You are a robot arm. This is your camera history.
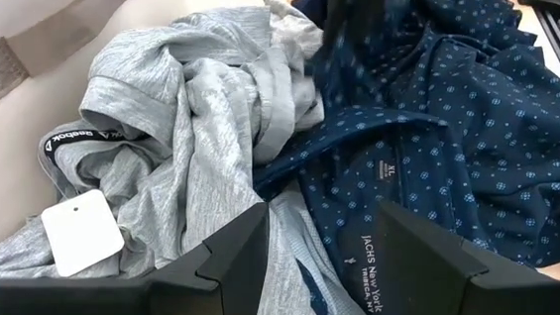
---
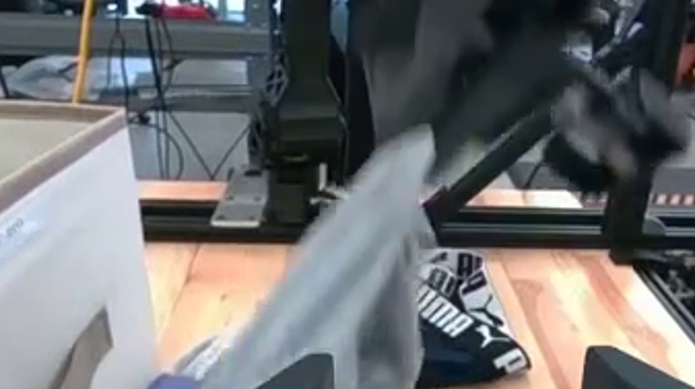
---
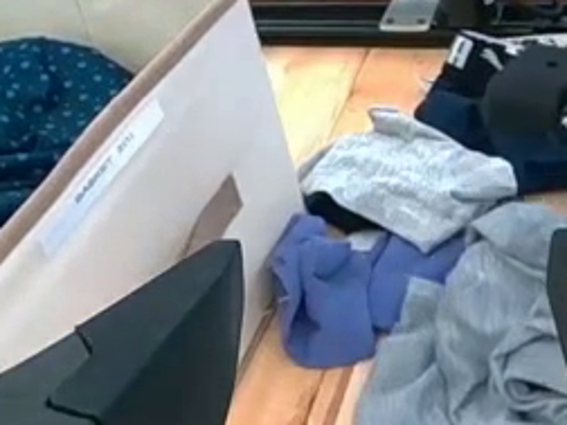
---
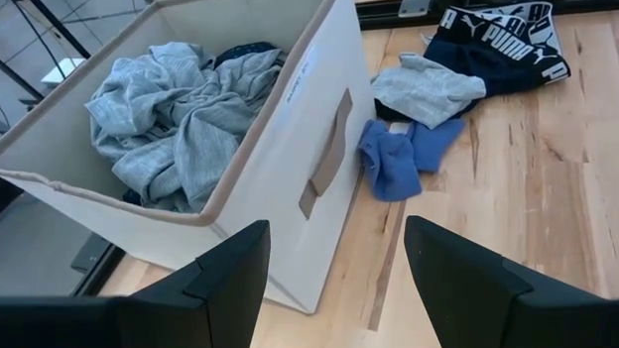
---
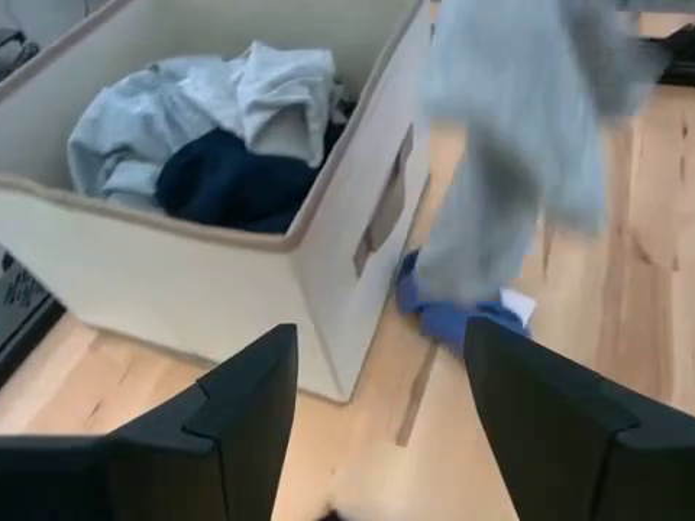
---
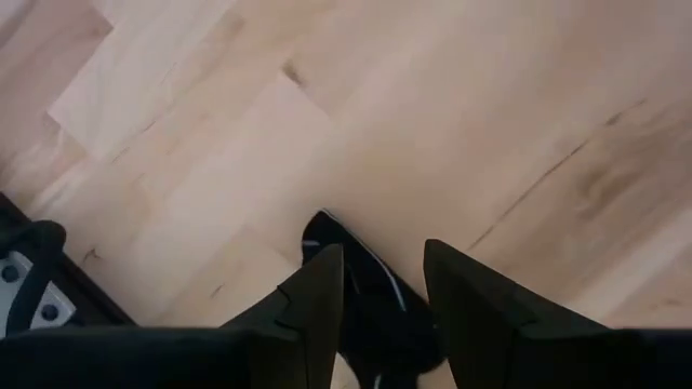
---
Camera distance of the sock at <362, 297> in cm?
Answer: The range from the camera to the sock at <362, 297> is 20.7 cm.
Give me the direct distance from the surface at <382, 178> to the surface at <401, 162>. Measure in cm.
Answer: Going straight from the surface at <382, 178> to the surface at <401, 162> covers 1.5 cm.
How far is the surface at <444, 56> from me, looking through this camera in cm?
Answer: Relative to the camera, the surface at <444, 56> sits at a depth of 20.6 cm.
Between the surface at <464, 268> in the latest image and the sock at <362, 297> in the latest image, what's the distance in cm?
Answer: The Euclidean distance from the surface at <464, 268> in the latest image to the sock at <362, 297> in the latest image measures 13.2 cm.
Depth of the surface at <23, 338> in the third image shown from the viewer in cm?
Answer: The scene depth at the surface at <23, 338> in the third image shown is 30.5 cm.
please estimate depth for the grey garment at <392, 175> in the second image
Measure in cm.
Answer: Looking through the camera, the grey garment at <392, 175> in the second image is about 21.1 cm away.
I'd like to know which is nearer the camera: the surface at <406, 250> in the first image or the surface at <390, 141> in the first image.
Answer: Of the surface at <406, 250> in the first image and the surface at <390, 141> in the first image, the camera is closer to the surface at <406, 250> in the first image.
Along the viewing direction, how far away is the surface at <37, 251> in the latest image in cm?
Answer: The scene depth at the surface at <37, 251> in the latest image is 20.6 cm.
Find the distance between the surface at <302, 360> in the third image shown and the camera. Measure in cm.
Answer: The camera sees the surface at <302, 360> in the third image shown at a depth of 47.3 cm.
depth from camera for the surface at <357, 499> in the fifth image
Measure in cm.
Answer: The photo places the surface at <357, 499> in the fifth image at a depth of 34.4 cm.
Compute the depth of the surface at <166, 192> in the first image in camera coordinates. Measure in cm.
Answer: The surface at <166, 192> in the first image sits 19.9 cm from the camera.
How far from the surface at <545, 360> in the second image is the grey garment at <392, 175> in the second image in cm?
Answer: Measured point to point, the grey garment at <392, 175> in the second image and the surface at <545, 360> in the second image are 39.3 cm apart.
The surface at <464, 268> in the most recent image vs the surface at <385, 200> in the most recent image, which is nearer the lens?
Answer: Between the surface at <385, 200> in the most recent image and the surface at <464, 268> in the most recent image, the nearer to the camera turns out to be the surface at <464, 268> in the most recent image.
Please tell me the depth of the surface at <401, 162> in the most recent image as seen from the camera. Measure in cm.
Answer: Relative to the camera, the surface at <401, 162> in the most recent image sits at a depth of 21.3 cm.
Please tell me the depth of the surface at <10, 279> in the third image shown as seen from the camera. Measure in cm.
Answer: The camera sees the surface at <10, 279> in the third image shown at a depth of 29.3 cm.
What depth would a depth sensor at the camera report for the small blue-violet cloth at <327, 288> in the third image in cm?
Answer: The small blue-violet cloth at <327, 288> in the third image is at a depth of 47.9 cm.
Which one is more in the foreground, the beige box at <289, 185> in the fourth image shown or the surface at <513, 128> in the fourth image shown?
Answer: Of the beige box at <289, 185> in the fourth image shown and the surface at <513, 128> in the fourth image shown, the one in front from the camera's view is the beige box at <289, 185> in the fourth image shown.
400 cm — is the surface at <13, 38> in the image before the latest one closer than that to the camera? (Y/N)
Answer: Y.
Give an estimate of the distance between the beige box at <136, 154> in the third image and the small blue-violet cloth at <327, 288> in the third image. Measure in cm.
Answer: The Euclidean distance from the beige box at <136, 154> in the third image to the small blue-violet cloth at <327, 288> in the third image measures 17.7 cm.
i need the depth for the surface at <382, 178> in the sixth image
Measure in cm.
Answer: The camera sees the surface at <382, 178> in the sixth image at a depth of 21.4 cm.
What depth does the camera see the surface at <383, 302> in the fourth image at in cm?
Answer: The surface at <383, 302> in the fourth image has a depth from the camera of 32.8 cm.
